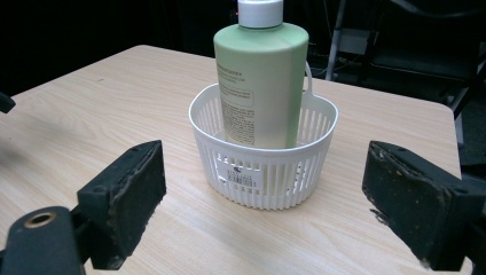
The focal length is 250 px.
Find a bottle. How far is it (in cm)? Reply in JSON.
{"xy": [260, 45], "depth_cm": 18.2}
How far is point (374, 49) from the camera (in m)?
1.153
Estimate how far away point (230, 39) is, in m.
0.193
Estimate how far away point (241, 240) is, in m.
0.261
